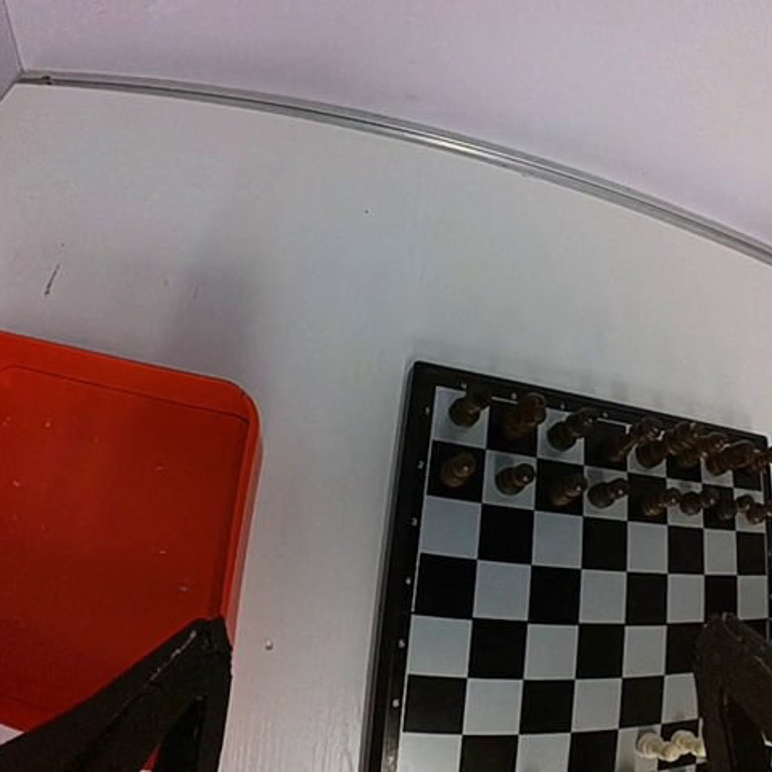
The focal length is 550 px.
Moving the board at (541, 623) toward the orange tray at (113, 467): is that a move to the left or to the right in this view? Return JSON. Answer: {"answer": "left"}
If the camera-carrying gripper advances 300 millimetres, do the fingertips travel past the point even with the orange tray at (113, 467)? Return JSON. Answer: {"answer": true}
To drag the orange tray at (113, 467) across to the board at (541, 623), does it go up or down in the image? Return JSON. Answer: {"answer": "down"}
